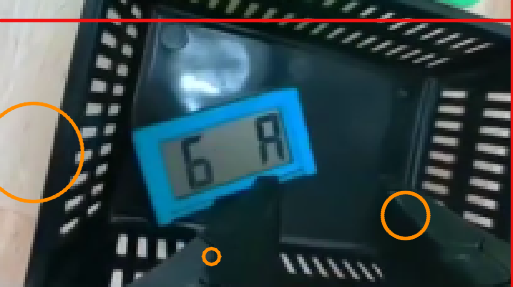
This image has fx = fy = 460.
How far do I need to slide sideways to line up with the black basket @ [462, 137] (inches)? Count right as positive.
+2.4
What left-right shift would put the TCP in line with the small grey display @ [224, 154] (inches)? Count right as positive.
-1.3
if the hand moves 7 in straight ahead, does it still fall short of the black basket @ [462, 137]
No
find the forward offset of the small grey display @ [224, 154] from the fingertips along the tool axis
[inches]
2.3
